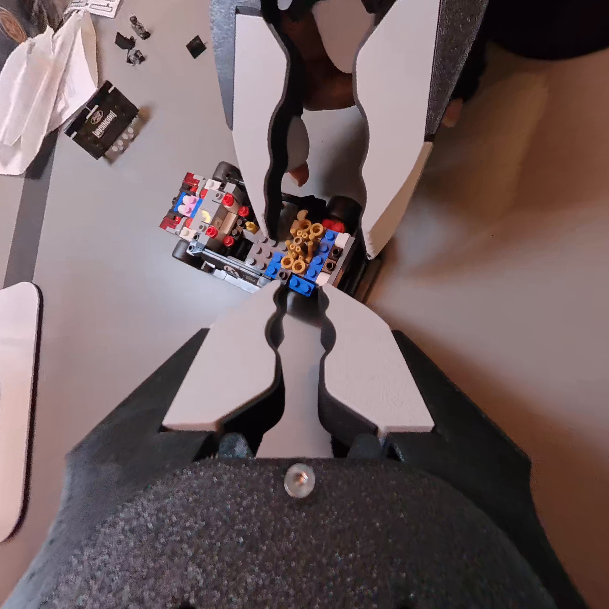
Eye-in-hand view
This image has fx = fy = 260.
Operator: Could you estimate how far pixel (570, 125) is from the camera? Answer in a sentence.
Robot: Its depth is about 5.7 inches.
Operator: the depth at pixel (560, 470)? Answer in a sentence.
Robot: The depth is 4.7 inches.
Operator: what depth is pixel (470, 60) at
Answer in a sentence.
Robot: I'd say 6.6 inches.
